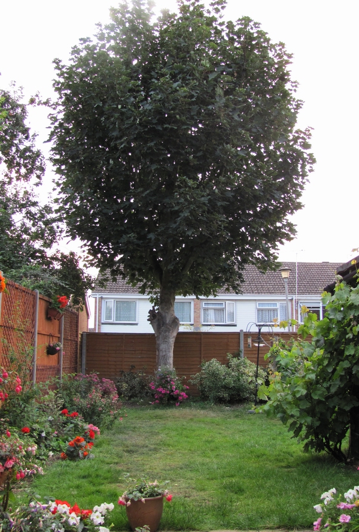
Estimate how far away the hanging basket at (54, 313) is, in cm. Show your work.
Edge pixels: (47, 313), (62, 313)
Real size ≈ 32.1 cm
Size in the image = 62 - 47 = 15 px
Focal length ≈ 480 px
Distance from the camera = focal length * real size / size in the image = 480 * 32.1 / 15 = 1027.2 cm
